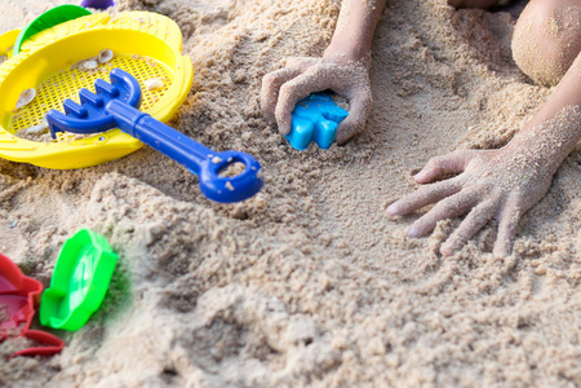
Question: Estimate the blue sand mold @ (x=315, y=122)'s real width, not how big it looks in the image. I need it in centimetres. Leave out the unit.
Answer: 5.3

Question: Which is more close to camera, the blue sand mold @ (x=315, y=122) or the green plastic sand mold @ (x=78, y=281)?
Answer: green plastic sand mold

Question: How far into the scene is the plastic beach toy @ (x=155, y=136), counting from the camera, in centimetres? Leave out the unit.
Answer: 61.6

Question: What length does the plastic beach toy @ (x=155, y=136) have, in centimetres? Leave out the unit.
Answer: 16.9

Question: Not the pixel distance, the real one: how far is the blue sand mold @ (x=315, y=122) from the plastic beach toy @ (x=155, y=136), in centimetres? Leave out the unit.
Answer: 15.1

